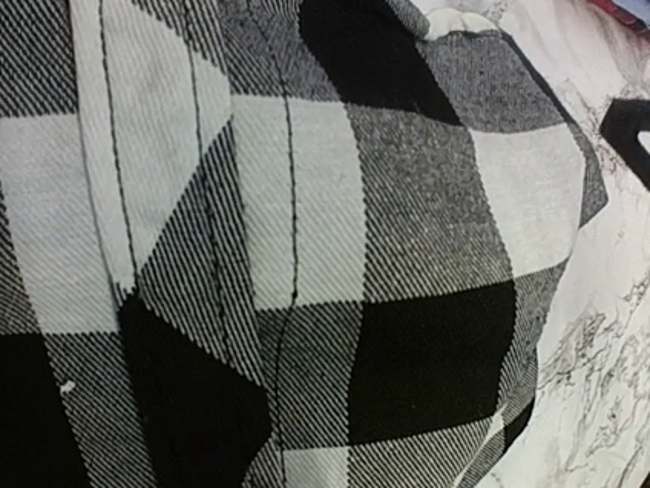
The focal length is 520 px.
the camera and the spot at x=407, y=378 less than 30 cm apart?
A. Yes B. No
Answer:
A
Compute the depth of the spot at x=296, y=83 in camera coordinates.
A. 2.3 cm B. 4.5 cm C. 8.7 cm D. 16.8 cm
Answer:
C
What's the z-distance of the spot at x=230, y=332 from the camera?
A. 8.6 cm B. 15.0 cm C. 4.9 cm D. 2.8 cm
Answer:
A
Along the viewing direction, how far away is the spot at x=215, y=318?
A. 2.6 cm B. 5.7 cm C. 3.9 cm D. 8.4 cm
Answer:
D
